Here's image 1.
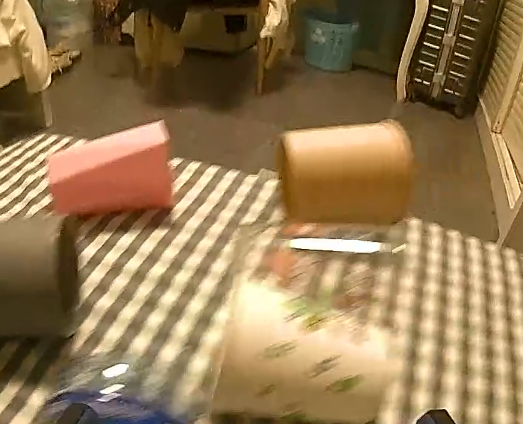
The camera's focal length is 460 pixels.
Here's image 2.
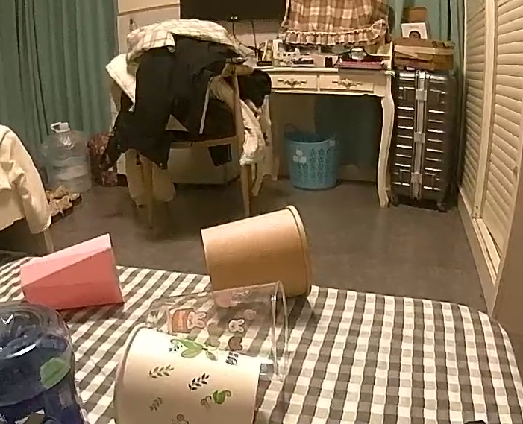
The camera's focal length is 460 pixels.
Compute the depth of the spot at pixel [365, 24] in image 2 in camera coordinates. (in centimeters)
Close to 236.7 centimeters.
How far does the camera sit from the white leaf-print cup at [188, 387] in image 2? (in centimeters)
Close to 24.3 centimeters.
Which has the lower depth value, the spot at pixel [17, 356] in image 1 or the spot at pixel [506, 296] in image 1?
Pretty sure it's the spot at pixel [17, 356] in image 1.
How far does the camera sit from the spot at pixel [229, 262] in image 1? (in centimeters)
32.5 centimeters or so.
